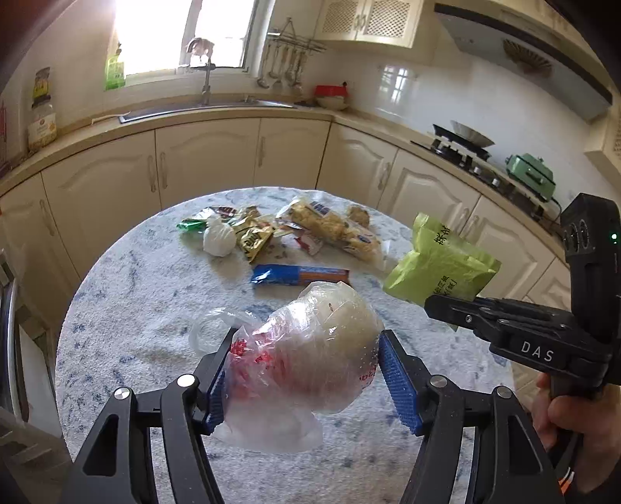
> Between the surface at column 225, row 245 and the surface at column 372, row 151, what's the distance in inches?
about 36.1 in
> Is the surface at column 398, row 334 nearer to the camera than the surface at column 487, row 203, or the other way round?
the surface at column 398, row 334
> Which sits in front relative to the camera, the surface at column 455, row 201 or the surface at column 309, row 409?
the surface at column 309, row 409
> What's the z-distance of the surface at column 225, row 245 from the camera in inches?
about 10.9 in
